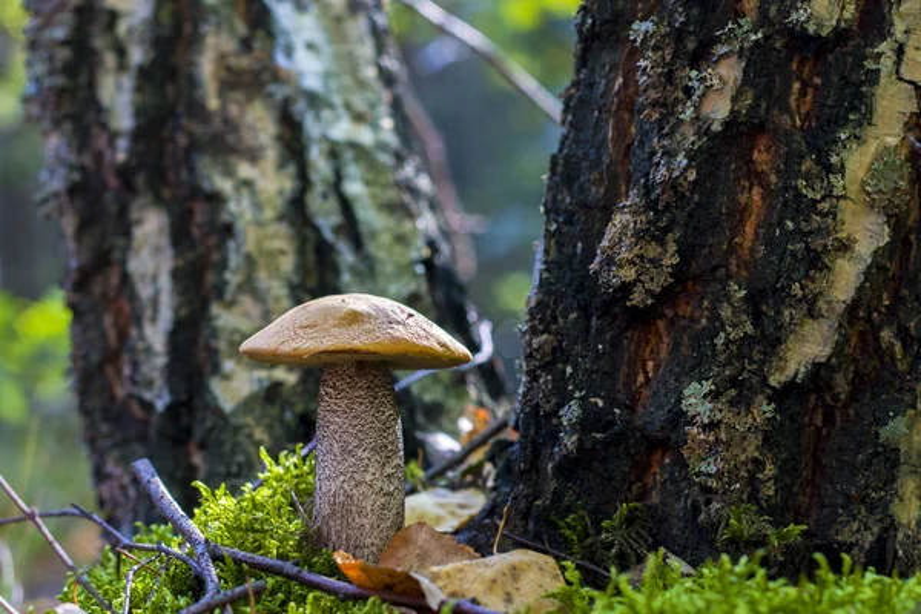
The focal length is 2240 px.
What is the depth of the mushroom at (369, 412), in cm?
84.9
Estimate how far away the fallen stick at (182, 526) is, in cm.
82.5
